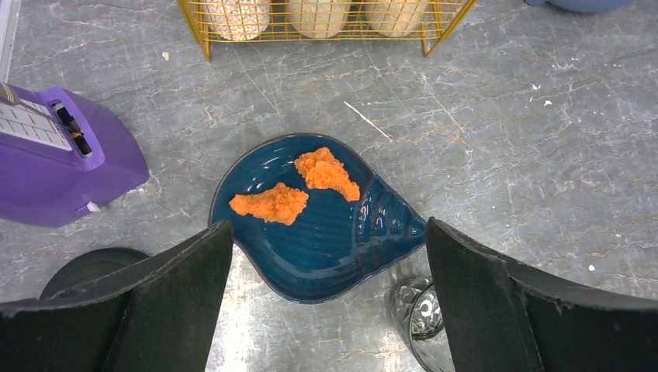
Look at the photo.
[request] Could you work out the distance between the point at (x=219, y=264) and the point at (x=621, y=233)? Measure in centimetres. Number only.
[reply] 47.2
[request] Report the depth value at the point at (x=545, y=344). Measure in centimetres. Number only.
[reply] 6.6
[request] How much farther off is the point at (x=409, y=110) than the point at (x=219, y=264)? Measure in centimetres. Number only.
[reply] 25.7
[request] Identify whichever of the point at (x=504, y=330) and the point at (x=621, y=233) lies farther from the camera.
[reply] point at (x=621, y=233)
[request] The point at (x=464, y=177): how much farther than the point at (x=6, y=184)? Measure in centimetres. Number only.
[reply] 14.8
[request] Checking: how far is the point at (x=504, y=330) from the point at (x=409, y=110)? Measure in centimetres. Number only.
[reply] 33.2
